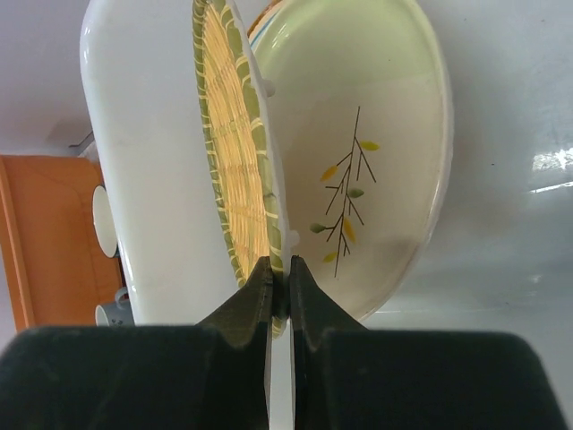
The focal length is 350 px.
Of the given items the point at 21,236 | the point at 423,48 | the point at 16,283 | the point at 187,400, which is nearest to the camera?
the point at 187,400

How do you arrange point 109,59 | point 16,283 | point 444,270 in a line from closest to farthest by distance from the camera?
point 444,270 → point 109,59 → point 16,283

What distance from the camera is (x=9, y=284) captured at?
0.734m

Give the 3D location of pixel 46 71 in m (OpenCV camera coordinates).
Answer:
(-0.310, -0.190, 0.448)

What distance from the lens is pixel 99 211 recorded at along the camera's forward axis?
549 mm

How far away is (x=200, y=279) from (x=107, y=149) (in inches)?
5.05

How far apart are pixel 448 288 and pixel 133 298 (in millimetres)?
227

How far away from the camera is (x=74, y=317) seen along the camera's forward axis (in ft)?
1.925

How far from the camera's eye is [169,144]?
0.299 metres

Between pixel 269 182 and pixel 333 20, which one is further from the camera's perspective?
pixel 333 20

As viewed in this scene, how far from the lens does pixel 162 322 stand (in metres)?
0.277

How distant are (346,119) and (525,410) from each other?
0.175 meters

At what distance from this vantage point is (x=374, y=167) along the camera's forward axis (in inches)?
6.87

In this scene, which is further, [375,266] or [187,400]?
[375,266]

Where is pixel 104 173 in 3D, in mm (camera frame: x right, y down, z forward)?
(-145, -36, 278)

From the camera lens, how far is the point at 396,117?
161mm

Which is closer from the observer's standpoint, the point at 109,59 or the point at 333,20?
the point at 333,20

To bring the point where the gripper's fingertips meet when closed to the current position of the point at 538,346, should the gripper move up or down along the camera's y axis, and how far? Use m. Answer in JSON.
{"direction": "down", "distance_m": 0.049}

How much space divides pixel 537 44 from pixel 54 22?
0.418 metres

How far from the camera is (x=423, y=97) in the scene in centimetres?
14.8

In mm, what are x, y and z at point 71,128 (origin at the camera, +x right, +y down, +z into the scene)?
(-433, -181, 699)

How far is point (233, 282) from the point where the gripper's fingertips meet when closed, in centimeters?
17.7

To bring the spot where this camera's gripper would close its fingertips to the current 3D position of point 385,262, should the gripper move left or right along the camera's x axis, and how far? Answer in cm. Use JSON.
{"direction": "right", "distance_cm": 4.9}

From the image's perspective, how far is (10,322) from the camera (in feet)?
2.526

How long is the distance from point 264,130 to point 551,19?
0.156 metres

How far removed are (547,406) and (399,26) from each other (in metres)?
0.164

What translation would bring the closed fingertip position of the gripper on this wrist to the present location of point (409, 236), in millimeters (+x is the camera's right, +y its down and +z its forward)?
(56, -11, 8)
